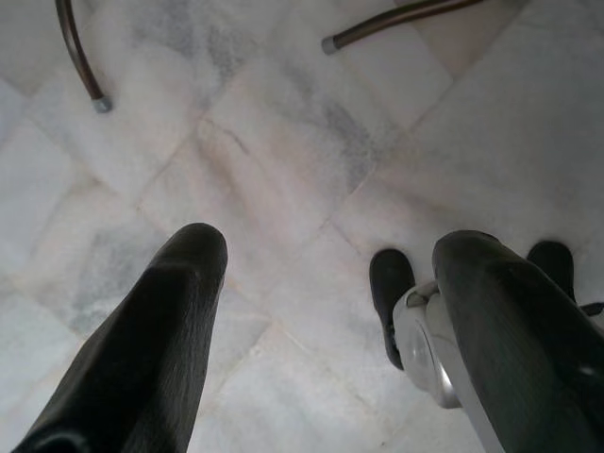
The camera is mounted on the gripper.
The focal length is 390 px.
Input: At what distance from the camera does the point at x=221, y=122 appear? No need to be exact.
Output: About 64 centimetres
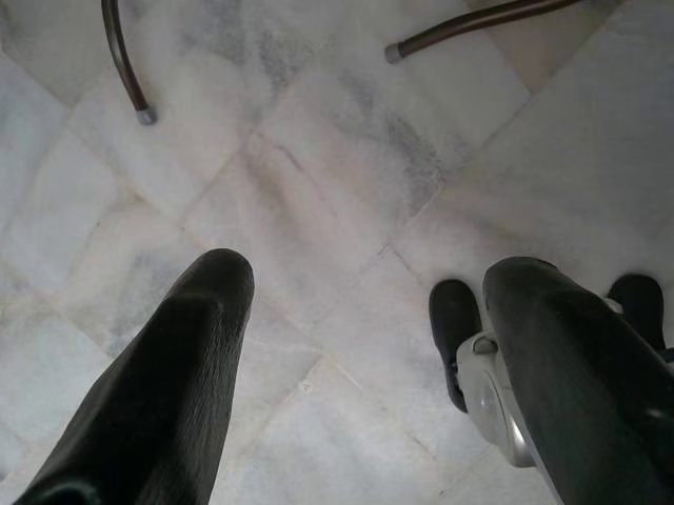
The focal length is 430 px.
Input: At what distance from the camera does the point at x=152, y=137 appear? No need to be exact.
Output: About 68 centimetres
